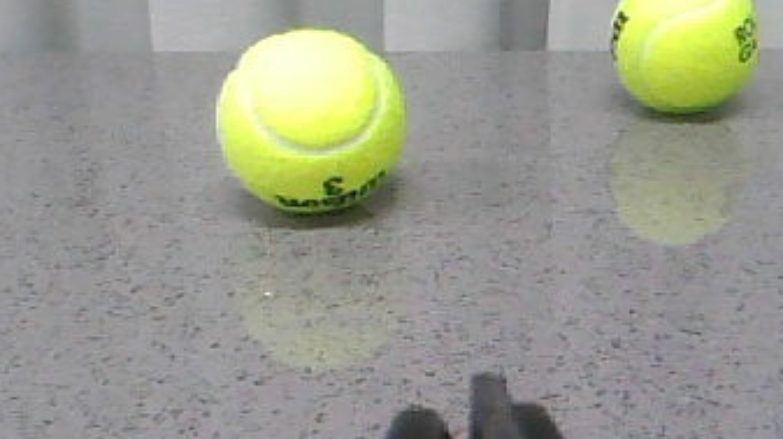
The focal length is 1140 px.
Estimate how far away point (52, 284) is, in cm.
39.1
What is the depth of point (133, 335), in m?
0.354
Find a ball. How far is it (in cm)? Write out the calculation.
Location: (310, 112)
Opposite edges: (217, 120), (405, 120)
Size in the image = 405 - 217 = 188 px
Real size ≈ 6.9 cm
Distance from the camera = focal length * real size / size in the image = 1140 * 6.9 / 188 = 41.8 cm
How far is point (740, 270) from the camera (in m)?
0.380
